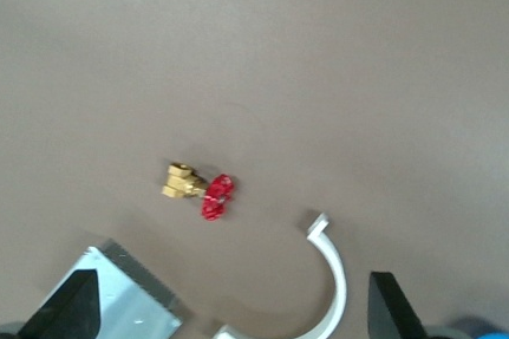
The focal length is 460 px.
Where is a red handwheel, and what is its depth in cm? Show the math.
Location: (220, 189)
Edge pixels: (209, 220), (226, 175)
Size in pixels = √((226 − 209)² + (220 − 175)²) = 48 px
Physical size ≈ 5.1 cm
Distance = focal length × physical size / size in pixels = 460 × 5.1 / 48 = 48.9 cm
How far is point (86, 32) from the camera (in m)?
0.513
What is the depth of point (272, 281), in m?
0.525
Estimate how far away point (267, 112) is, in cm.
50.6
